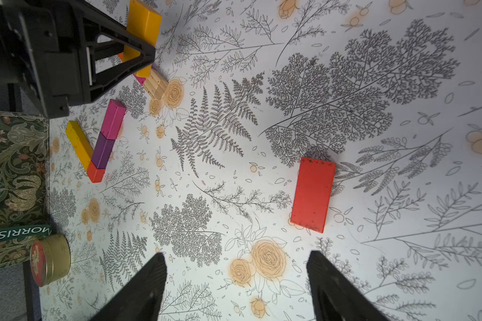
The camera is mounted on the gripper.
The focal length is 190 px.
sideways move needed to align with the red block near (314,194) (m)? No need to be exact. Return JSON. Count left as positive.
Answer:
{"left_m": -0.07}
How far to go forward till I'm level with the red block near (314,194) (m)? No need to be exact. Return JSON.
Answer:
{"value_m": 0.07}
